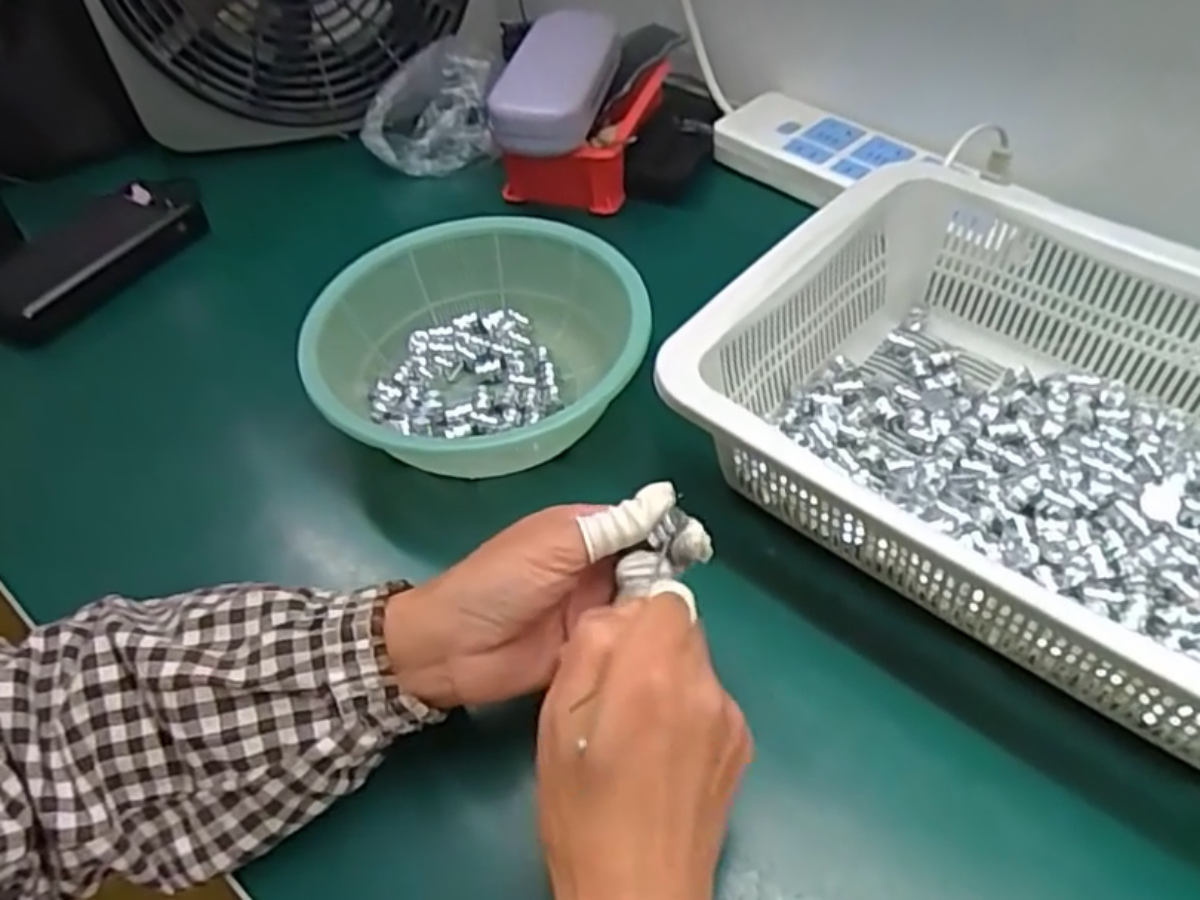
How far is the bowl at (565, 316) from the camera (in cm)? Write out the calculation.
Opposite edges: (297, 342), (649, 342)
Actual size ≈ 20.2 cm
Size in the image = 649 − 297 = 352 px
Focal length ≈ 880 px
Depth = focal length × actual size ÷ size in the image = 880 × 20.2 ÷ 352 = 50.5 cm
